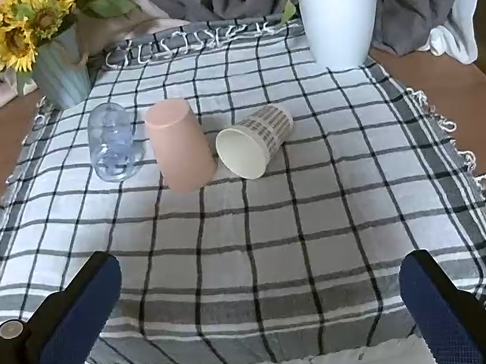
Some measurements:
- To slide the green plant away from the centre of the photo, which side of it should you push on, right or left?
- left
- If I drag the pink cup @ (x=180, y=142) straight toward the green plant, which way does it move in the image, left or right?
- right
- To slide the pink cup @ (x=180, y=142) until it touches the paper cup @ (x=254, y=139), which way, right or left, must the pink cup @ (x=180, y=142) be pushed as seen in the image?
- right
- Suppose the photo is turned upside down. Does the green plant end up nearer the top than the pink cup @ (x=180, y=142)?
- no
- If the photo were flipped upside down, which of the green plant or the paper cup @ (x=254, y=139) would end up nearer the top edge?
- the paper cup
